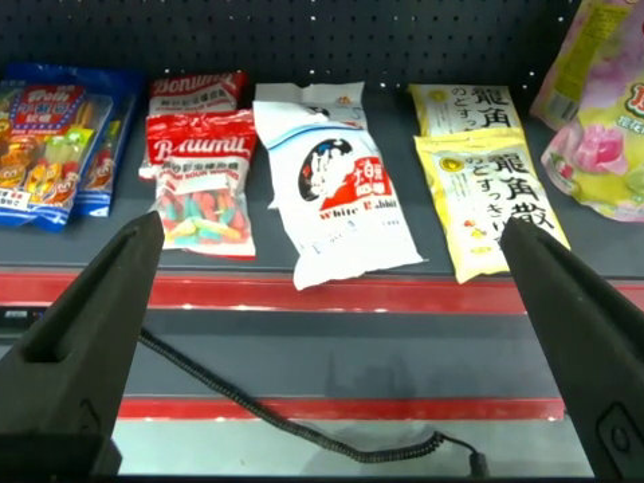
Prompt: What is the distance between the camera and point <199, 101> in m? Digits only.
Response: 0.543

Prompt: Does point <486, 357> fall at a range of less than 0.47 metres from the camera? (yes/no)
Response: no

Prompt: Point <421, 213> is how far from the camera in m? Digits only.
Response: 0.492

Prompt: Camera distance of point <409, 177> in m? Digits only.
Response: 0.518

Prompt: Please give distance of point <409, 177> from point <27, 46>. (in m) Digits only.
Response: 0.498

Prompt: Need depth of point <50, 28> from the camera. (in m) Digits only.
Response: 0.518

Prompt: I need the actual distance from point <199, 101> to point <421, 213>, not the on-screen one. (in m) Digits only.
Response: 0.303

